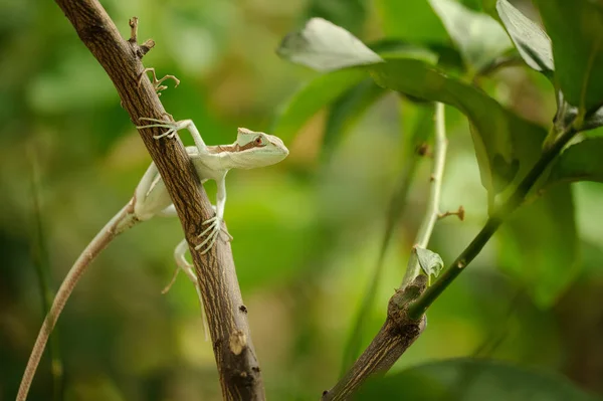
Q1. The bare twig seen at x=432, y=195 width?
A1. Roughly 0.007m.

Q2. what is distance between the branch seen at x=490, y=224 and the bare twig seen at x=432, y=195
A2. Roughly 0.118m.

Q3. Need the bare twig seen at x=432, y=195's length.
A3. Roughly 0.127m.

